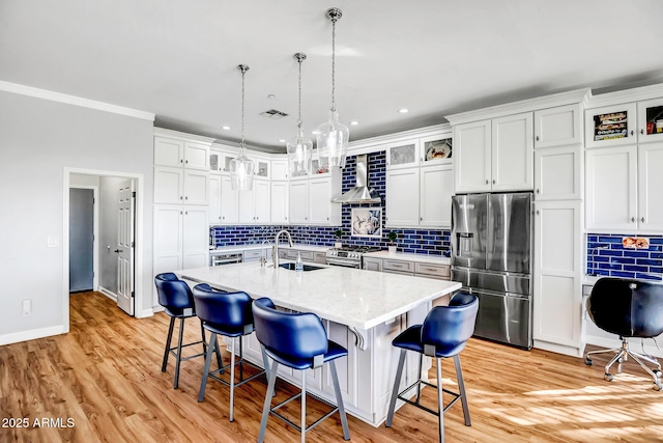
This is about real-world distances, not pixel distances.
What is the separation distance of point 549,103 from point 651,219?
1532 millimetres

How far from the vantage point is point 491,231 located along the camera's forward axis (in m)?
3.85

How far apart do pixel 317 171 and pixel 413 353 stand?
4051 millimetres

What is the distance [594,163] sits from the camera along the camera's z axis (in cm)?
361

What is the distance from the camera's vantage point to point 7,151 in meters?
3.63

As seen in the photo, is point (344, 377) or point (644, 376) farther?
point (644, 376)

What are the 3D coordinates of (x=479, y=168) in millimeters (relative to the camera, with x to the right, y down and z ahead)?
(1793, -642, 4043)

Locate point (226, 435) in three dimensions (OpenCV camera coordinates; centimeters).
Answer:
(-69, 140, 218)

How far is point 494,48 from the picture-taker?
2.80 metres

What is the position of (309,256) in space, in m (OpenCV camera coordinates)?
(-0.39, 0.62, 5.90)

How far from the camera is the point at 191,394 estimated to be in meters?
2.67

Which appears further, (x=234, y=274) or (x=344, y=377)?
(x=234, y=274)

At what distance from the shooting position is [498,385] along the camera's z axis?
2.85 m

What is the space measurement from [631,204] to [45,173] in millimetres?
6459

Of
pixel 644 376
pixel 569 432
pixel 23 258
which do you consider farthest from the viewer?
pixel 23 258

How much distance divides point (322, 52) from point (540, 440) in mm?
3274

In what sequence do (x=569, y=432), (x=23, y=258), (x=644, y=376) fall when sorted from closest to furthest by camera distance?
(x=569, y=432) → (x=644, y=376) → (x=23, y=258)

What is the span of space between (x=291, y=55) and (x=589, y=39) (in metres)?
2.43

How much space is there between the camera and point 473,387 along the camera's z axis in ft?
9.21

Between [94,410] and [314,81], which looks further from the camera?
[314,81]

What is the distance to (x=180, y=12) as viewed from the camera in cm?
233

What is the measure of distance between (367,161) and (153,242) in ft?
11.5

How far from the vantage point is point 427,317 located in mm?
2014
